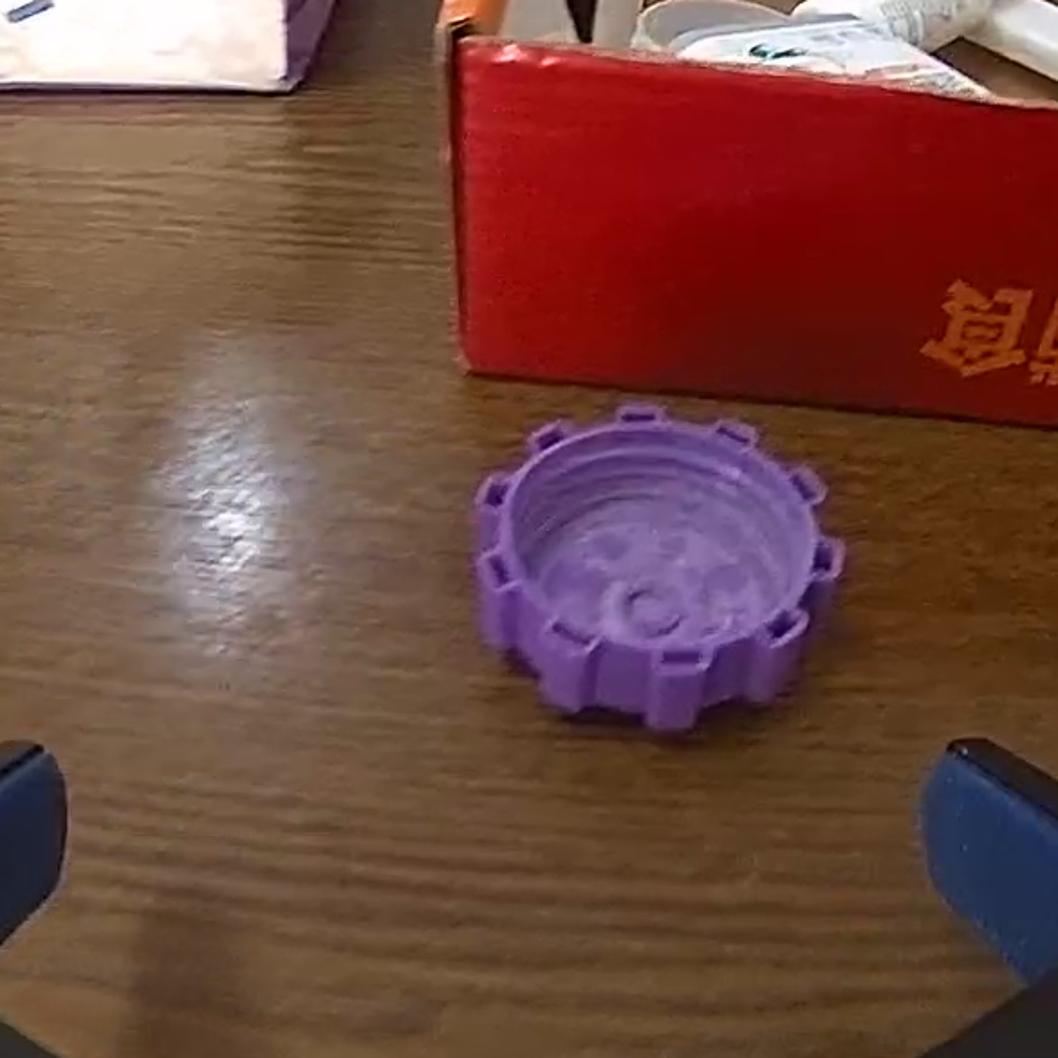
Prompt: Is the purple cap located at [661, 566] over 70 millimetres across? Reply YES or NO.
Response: NO

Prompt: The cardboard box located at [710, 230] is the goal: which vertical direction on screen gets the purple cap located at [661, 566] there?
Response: up

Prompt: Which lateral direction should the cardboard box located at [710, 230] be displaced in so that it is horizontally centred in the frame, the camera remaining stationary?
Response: left

